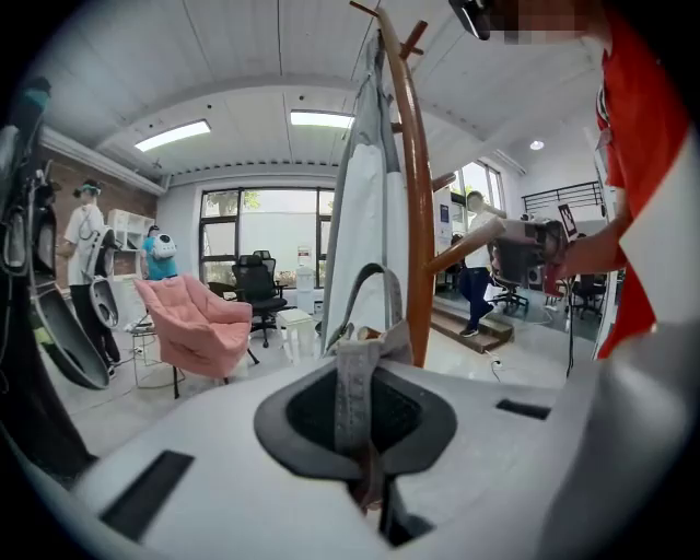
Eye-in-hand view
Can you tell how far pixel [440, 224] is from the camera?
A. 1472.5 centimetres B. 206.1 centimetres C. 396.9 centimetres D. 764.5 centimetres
C.
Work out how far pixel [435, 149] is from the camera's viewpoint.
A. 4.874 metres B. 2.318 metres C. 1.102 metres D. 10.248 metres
B.
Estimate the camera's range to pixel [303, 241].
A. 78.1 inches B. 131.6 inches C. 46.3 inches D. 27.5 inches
B.
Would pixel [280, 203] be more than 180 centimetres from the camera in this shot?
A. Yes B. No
A.
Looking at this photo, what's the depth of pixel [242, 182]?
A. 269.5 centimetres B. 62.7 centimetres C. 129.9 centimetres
A.
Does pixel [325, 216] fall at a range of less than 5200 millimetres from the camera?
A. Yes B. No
A.
